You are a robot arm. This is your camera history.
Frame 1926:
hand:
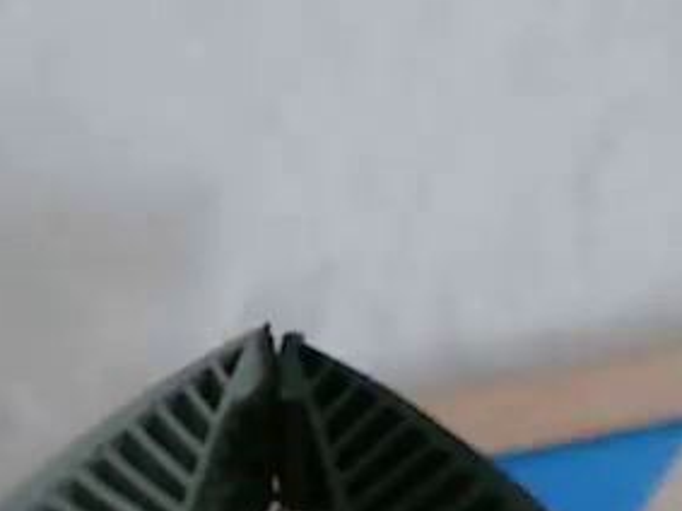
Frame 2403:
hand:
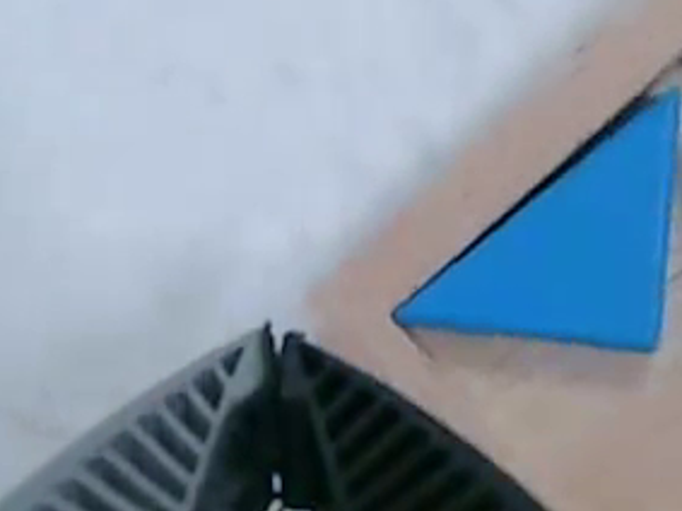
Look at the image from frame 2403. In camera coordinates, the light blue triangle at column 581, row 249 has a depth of 135 millimeters.
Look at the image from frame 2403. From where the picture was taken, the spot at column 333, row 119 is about 153 millimeters away.
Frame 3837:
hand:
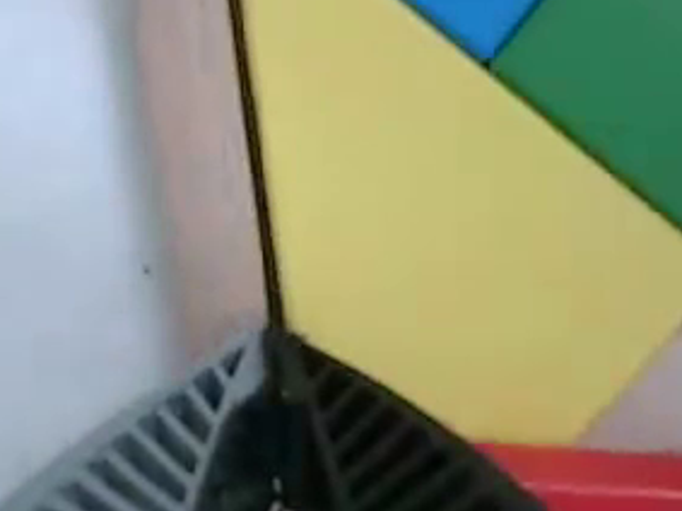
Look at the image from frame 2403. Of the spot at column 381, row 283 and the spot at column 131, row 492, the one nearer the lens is the spot at column 131, row 492.
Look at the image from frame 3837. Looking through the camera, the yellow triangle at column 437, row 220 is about 115 millimeters away.
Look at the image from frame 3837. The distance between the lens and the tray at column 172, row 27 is 109 millimeters.
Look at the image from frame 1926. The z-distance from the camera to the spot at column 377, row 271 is 157 millimeters.
